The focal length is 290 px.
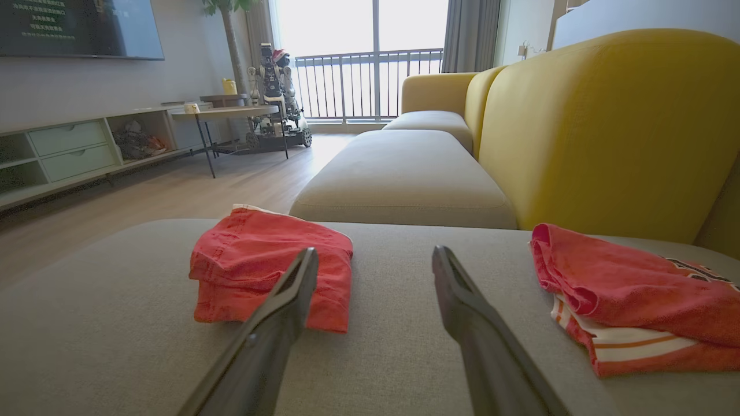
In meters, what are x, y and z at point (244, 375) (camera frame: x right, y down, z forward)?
(-0.028, 0.032, 0.062)

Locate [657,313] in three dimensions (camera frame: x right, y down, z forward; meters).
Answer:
(0.242, 0.069, 0.230)

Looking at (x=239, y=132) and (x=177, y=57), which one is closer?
(x=177, y=57)

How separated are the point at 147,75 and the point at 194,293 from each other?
308.5cm

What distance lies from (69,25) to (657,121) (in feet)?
10.27

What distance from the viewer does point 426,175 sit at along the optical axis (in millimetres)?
801

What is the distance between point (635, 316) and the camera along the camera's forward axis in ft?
0.76

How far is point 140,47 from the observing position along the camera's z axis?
227.3 cm

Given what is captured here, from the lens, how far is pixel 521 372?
2.47 inches

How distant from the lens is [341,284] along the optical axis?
26.1cm

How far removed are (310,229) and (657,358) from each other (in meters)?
0.34

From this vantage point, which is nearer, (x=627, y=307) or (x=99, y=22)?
(x=627, y=307)

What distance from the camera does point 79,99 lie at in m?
1.95

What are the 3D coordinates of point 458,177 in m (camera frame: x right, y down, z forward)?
(0.245, -0.152, 0.793)

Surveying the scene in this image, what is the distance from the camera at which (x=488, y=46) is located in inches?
124.03

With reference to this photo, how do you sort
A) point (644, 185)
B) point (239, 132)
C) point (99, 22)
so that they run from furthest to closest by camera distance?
1. point (239, 132)
2. point (99, 22)
3. point (644, 185)

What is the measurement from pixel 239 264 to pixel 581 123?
60.7 cm

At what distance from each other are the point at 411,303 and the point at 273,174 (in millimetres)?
2156

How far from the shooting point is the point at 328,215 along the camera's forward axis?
2.275 feet

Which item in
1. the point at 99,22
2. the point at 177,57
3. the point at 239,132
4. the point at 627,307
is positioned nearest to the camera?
the point at 627,307

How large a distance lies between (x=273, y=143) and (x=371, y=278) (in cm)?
296.5

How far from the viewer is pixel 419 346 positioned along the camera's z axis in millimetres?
244

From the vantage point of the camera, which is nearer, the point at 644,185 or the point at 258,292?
the point at 258,292
